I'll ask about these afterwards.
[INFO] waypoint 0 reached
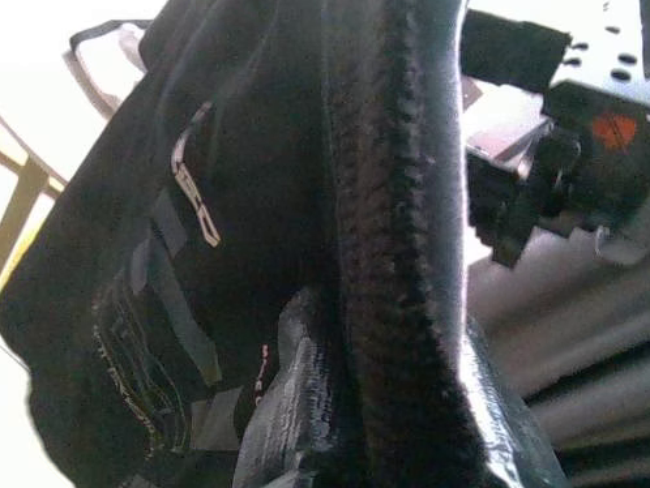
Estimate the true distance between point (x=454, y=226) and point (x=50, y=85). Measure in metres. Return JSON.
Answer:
{"value_m": 0.524}
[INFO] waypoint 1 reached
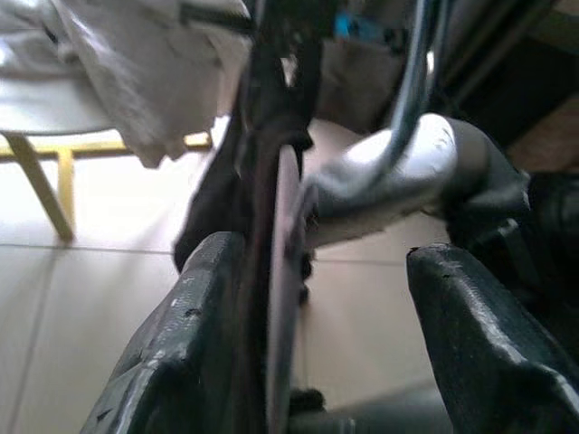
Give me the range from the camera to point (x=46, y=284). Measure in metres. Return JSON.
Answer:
{"value_m": 0.787}
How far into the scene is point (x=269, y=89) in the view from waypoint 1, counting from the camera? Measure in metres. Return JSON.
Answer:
{"value_m": 0.212}
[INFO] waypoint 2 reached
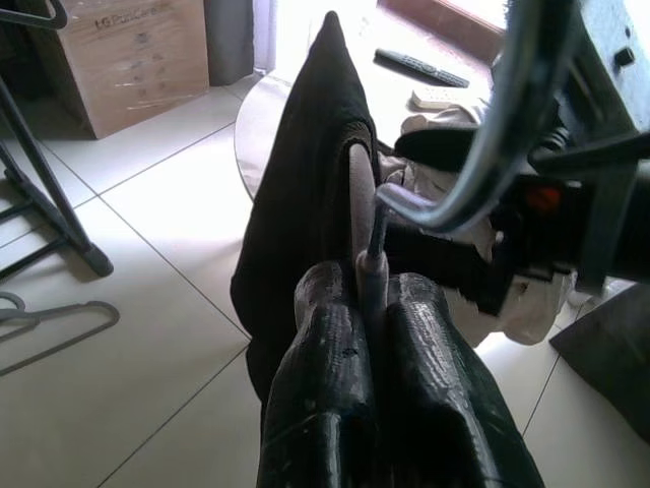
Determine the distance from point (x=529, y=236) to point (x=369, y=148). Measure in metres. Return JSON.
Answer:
{"value_m": 0.072}
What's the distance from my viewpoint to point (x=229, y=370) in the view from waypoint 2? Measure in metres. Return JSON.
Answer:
{"value_m": 0.829}
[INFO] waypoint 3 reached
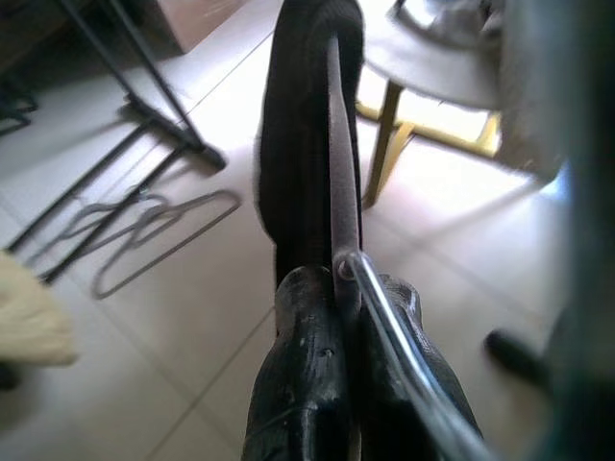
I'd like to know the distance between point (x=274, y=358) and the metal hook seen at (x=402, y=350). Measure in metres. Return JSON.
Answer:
{"value_m": 0.021}
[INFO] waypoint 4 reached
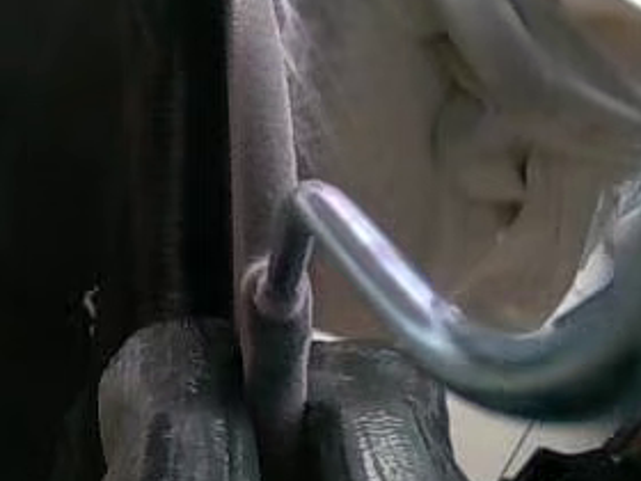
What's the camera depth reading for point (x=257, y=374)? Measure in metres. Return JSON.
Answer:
{"value_m": 0.077}
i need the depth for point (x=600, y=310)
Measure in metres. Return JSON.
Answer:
{"value_m": 0.072}
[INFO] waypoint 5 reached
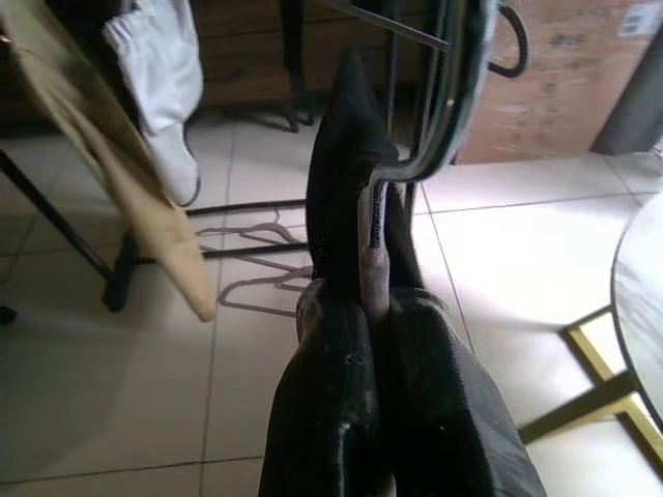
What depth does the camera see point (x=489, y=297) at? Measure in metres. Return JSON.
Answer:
{"value_m": 0.931}
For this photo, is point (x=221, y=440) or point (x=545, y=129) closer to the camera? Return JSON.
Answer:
{"value": "point (x=221, y=440)"}
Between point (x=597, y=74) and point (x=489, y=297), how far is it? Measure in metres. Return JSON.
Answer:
{"value_m": 0.570}
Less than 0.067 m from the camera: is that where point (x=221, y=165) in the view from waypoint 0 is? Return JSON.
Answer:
{"value": false}
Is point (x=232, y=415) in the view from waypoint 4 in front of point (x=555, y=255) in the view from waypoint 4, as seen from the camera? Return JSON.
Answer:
{"value": true}
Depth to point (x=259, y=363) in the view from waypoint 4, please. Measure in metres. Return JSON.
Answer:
{"value_m": 0.077}
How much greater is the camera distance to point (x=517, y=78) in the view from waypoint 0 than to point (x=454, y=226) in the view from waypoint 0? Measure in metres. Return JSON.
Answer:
{"value_m": 0.127}
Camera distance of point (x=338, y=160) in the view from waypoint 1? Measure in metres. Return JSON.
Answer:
{"value_m": 0.373}
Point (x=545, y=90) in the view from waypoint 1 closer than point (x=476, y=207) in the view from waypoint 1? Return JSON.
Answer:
{"value": false}
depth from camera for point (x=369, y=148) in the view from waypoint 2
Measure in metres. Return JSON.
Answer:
{"value_m": 0.136}
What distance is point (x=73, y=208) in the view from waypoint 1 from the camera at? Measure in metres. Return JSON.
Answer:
{"value_m": 0.852}
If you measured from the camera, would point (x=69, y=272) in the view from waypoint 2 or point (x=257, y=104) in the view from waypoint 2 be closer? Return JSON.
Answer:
{"value": "point (x=257, y=104) in the view from waypoint 2"}
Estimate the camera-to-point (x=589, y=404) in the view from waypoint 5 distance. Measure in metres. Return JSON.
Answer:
{"value_m": 0.601}
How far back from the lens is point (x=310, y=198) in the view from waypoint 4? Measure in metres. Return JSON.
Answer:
{"value_m": 0.078}
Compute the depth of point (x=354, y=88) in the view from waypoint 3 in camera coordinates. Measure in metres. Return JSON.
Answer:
{"value_m": 0.141}
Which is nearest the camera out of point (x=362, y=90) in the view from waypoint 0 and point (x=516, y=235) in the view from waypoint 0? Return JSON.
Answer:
{"value": "point (x=362, y=90) in the view from waypoint 0"}
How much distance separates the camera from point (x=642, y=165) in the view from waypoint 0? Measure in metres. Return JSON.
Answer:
{"value_m": 0.139}
